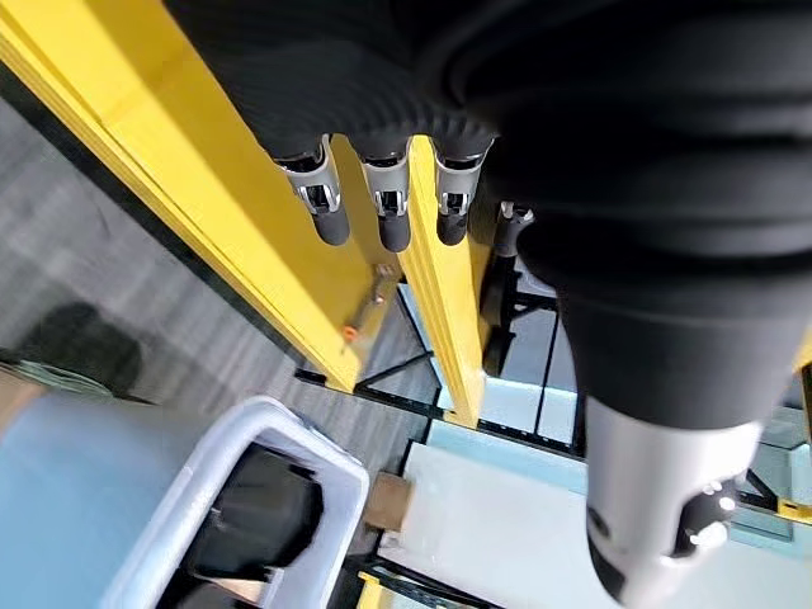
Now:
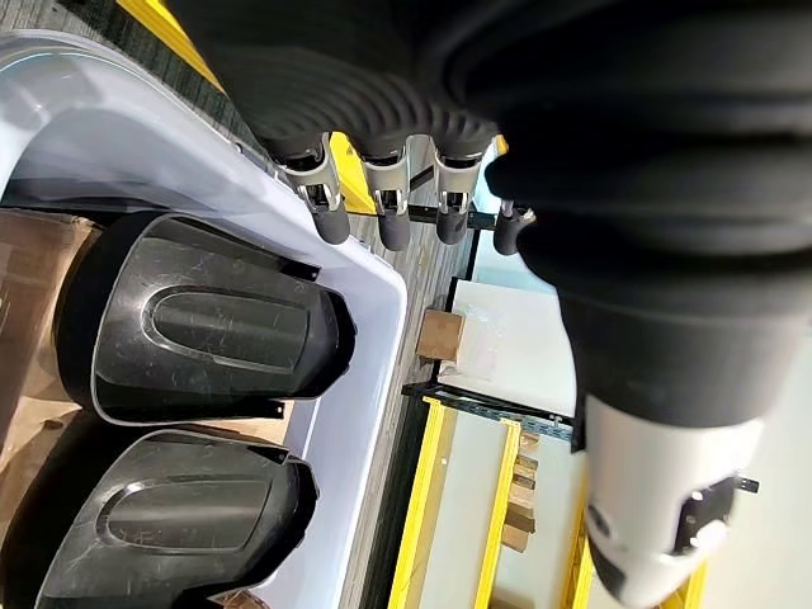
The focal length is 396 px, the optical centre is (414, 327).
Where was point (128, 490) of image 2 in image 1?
out of view
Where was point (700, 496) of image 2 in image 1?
on the gripper
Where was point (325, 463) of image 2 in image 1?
out of view
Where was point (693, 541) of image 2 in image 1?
on the gripper
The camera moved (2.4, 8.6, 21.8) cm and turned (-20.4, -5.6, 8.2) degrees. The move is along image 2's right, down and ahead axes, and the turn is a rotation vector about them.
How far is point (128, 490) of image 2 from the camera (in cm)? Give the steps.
Match in image 1: out of view, so can't triangulate
Depth ≈ 28.9 cm
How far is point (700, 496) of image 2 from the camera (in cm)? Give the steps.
Match in image 1: it moves with the camera, so can't triangulate
Depth ≈ 6.3 cm
